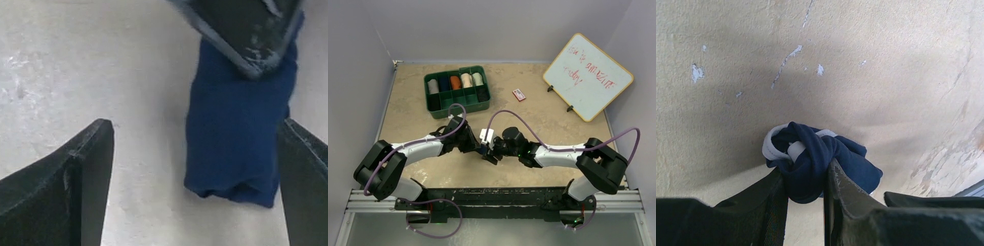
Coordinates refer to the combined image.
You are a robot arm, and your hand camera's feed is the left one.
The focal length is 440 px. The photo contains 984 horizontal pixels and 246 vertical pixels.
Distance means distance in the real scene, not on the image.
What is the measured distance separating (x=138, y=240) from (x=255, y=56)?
102 mm

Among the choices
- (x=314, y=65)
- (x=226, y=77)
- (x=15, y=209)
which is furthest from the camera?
(x=314, y=65)

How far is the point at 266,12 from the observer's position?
0.499 ft

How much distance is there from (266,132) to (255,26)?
5.1 cm

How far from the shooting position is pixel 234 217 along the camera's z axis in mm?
206

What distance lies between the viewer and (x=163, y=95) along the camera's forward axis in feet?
0.701

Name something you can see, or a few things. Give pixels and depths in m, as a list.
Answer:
- roll [238,122]: 0.183 m

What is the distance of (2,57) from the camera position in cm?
22.1

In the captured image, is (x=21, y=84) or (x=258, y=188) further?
(x=21, y=84)

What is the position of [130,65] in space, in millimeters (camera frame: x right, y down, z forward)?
(-16, -29, 216)

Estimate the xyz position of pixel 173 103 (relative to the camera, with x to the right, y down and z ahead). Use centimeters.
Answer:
(0.5, -1.0, 21.3)

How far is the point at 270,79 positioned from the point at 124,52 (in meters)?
0.075

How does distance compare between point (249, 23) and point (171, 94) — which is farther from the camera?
point (171, 94)

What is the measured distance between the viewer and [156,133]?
0.212 m

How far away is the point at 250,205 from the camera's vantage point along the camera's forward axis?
206 millimetres

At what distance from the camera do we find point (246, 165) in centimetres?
18.8

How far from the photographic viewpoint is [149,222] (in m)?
0.209

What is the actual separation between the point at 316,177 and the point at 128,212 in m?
0.127
